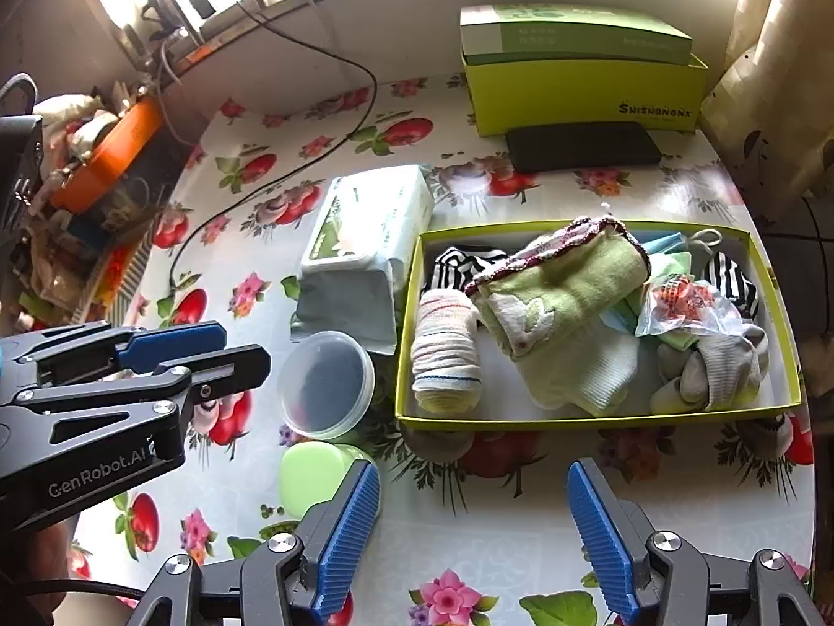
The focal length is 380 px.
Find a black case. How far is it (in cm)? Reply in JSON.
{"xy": [584, 146], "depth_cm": 34.0}
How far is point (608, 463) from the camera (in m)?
0.235
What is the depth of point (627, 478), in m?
0.229
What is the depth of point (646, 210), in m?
0.307
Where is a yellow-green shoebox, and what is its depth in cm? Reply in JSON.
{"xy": [587, 95], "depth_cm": 32.3}
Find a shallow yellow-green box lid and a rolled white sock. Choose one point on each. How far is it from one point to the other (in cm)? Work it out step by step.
Shallow yellow-green box lid: pixel (596, 422), depth ≈ 21.6 cm
Rolled white sock: pixel (444, 356), depth ≈ 23.4 cm
Offset in the image plane ≈ 9.9 cm
Depth offset = 23.4 − 21.6 = 1.8 cm
Straight-line distance = √(offset in the image plane² + depth offset²) = √(9.9² + 1.8²) = 10.1 cm
